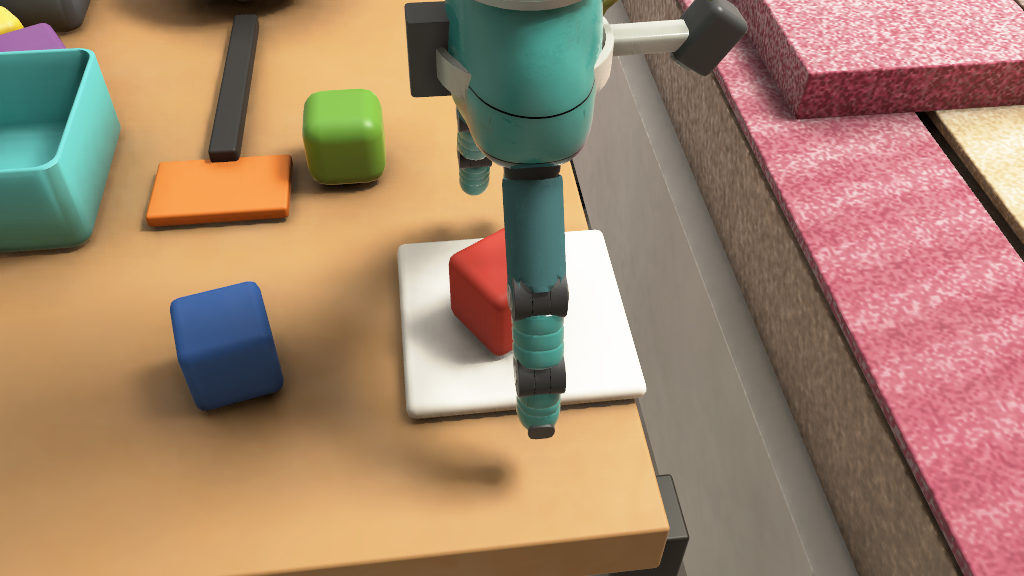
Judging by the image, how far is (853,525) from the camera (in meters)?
0.609

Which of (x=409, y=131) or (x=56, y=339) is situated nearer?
(x=56, y=339)

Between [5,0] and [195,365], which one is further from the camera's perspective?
[5,0]

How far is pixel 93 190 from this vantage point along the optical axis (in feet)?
1.609

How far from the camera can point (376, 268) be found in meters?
0.475

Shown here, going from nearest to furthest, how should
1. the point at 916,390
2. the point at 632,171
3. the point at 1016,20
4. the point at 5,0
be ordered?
the point at 916,390, the point at 5,0, the point at 1016,20, the point at 632,171

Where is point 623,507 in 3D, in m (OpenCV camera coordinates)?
(0.047, 0.092, 0.381)

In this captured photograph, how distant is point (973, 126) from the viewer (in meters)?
0.741

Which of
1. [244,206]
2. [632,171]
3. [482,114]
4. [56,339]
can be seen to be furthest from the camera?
[632,171]

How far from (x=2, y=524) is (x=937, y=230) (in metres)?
0.602

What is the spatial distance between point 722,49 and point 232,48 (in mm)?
372

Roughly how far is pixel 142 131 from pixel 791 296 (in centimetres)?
46.3

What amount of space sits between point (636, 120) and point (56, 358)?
0.683 m

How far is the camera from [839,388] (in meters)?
0.613

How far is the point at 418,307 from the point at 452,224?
72mm

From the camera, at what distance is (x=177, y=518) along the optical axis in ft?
1.227

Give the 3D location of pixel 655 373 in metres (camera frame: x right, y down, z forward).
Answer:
(0.155, 0.092, 0.984)

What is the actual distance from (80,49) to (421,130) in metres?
0.197

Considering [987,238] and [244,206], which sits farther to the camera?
[987,238]

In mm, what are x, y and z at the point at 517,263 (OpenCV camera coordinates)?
(2, -9, 334)

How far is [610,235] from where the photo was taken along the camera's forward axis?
1.156m

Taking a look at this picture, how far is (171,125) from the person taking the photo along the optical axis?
0.557 metres

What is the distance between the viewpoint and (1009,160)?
0.711 meters
